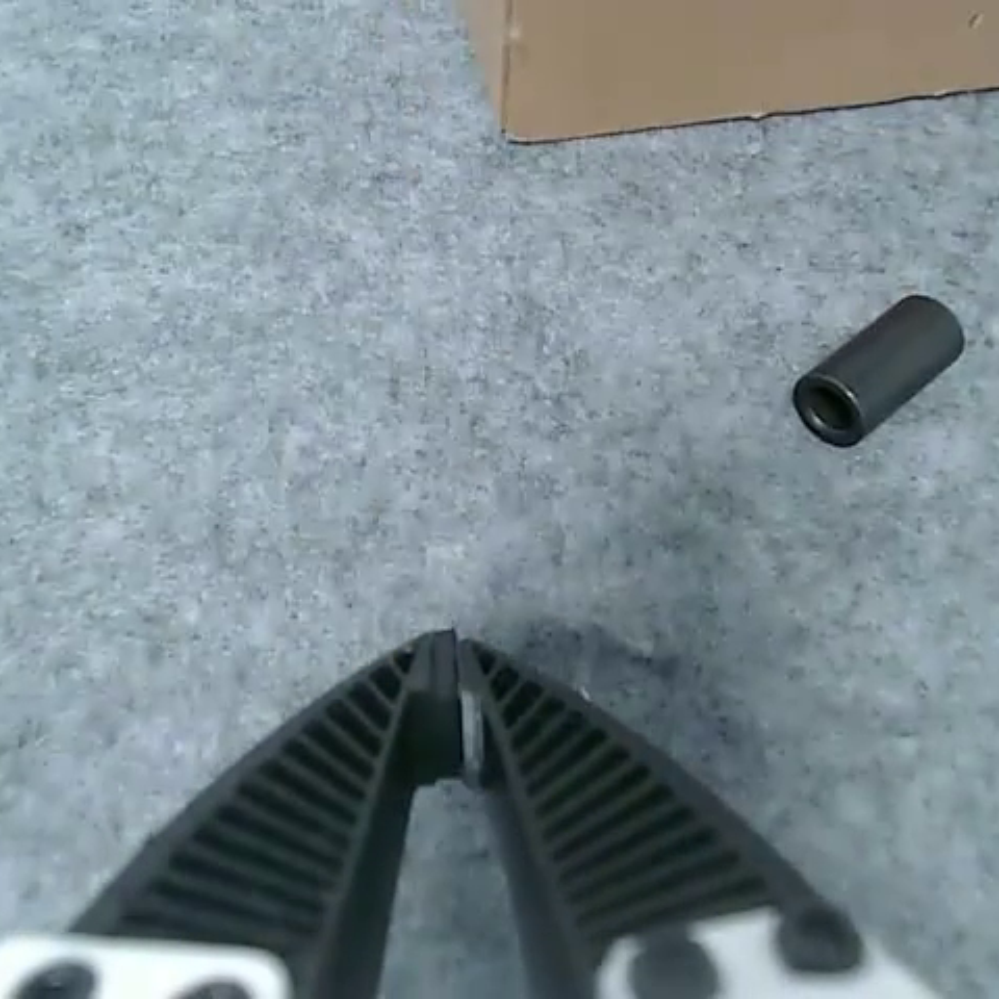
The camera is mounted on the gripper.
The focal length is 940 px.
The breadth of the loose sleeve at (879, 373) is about 1.7 centimeters.
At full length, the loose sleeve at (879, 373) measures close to 3.8 centimeters.
